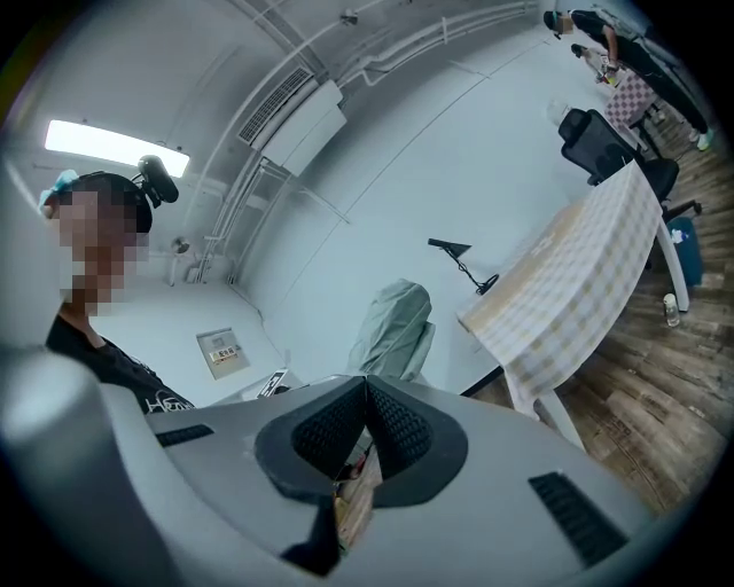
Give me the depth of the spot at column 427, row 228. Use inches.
56.1
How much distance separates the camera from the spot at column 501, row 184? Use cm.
112.6
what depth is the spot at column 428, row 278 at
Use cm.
144.9
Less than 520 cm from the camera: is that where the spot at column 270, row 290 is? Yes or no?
Yes.
